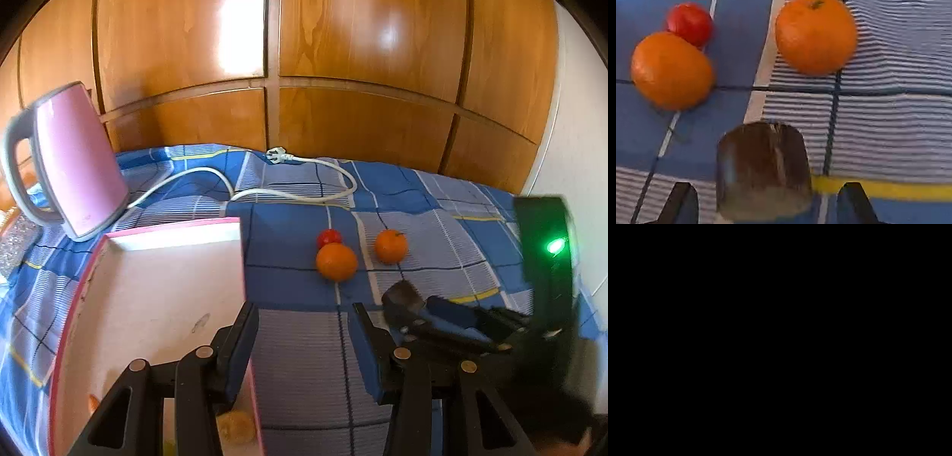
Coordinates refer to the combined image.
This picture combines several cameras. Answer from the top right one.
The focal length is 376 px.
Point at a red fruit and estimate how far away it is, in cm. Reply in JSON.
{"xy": [689, 25], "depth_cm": 18.4}
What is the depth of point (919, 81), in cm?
15.9
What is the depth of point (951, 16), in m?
0.175
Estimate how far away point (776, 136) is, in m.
0.125
